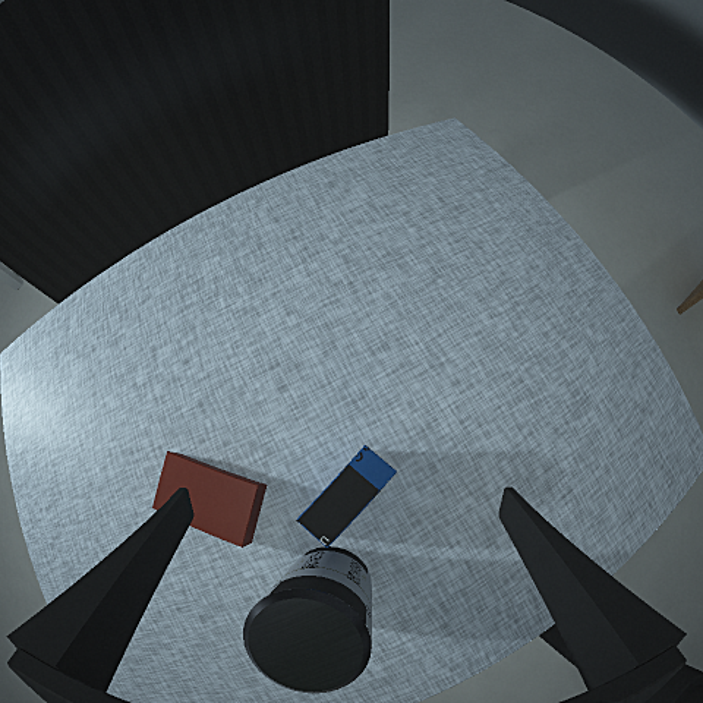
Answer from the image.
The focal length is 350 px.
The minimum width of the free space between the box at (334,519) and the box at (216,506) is 3.9 centimetres.
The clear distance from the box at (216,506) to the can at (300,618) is 4.0 centimetres.
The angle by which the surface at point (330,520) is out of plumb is 90 deg.
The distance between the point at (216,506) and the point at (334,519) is 10.1 centimetres.
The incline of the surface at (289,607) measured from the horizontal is 1 deg.
